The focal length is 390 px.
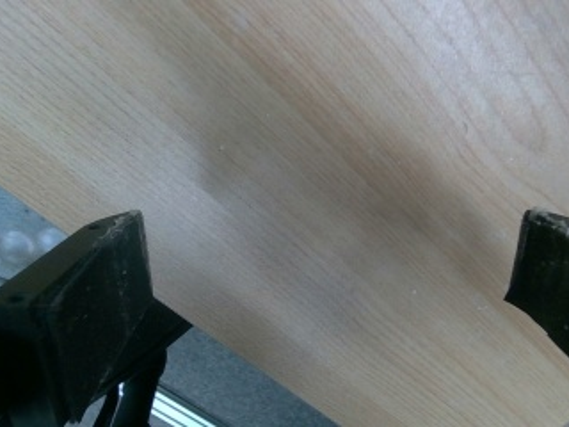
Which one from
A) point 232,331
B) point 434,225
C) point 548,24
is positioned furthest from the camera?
point 232,331

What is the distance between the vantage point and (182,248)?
0.420 feet

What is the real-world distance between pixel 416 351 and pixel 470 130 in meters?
0.080

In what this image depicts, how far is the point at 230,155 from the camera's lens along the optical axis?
0.115 metres

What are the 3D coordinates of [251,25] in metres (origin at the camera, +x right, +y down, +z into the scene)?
(-0.008, -0.049, 0.101)

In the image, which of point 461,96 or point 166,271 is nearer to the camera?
point 461,96

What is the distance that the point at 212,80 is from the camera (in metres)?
0.107

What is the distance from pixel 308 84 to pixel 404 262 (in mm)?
64

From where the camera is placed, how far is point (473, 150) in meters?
0.109

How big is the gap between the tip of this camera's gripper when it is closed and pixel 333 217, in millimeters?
10

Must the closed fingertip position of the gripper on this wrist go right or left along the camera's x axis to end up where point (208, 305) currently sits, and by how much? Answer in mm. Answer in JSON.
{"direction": "left", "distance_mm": 42}

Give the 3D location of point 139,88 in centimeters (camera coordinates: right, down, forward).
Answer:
(-4.0, -3.5, 11.0)

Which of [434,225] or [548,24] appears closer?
[548,24]

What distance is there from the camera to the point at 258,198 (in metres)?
0.120

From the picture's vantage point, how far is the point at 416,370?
0.141 meters

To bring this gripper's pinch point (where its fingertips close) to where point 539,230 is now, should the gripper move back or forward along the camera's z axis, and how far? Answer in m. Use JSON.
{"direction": "back", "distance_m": 0.034}

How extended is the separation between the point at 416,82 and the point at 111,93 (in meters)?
0.085

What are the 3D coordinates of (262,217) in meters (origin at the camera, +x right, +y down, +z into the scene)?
(-0.007, 0.001, 0.122)

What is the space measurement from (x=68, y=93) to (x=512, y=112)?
0.125 meters

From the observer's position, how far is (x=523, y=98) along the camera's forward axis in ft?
0.337

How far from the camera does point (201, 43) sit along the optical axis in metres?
0.104

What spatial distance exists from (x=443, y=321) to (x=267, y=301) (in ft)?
0.204

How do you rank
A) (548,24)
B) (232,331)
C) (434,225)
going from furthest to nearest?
(232,331)
(434,225)
(548,24)

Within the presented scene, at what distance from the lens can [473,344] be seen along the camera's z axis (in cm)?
13.5

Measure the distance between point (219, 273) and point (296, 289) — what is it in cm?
2.6

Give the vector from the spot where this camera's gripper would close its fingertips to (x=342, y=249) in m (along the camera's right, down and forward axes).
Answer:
(0.003, 0.005, 0.013)
